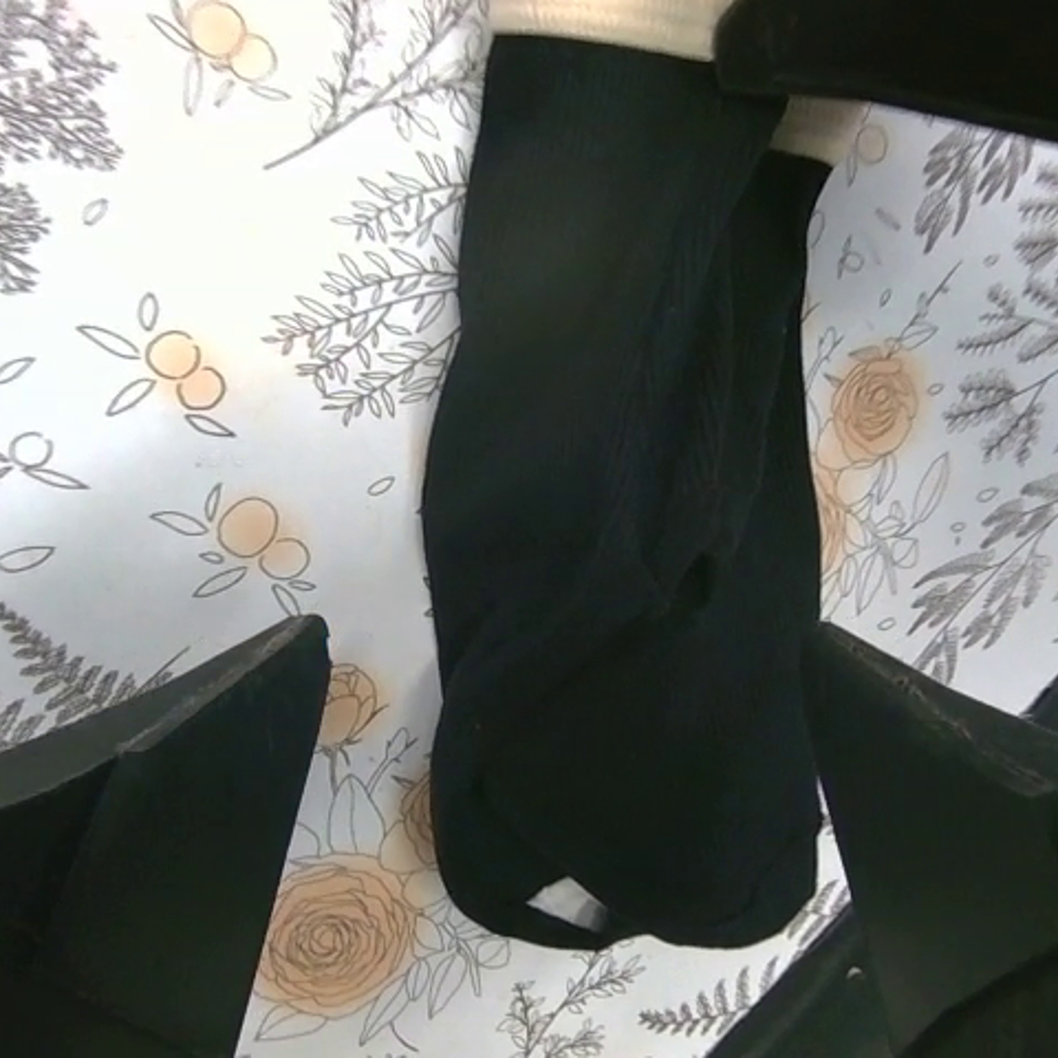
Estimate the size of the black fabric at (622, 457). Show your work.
True span ~ 20.3 cm
Edge pixels: (616, 940), (628, 52)
Apparent span = sqrt((628 - 616)**2 + (940 - 52)**2) = 888 px
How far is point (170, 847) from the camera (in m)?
0.09
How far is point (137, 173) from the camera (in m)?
0.16
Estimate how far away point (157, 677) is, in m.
0.18
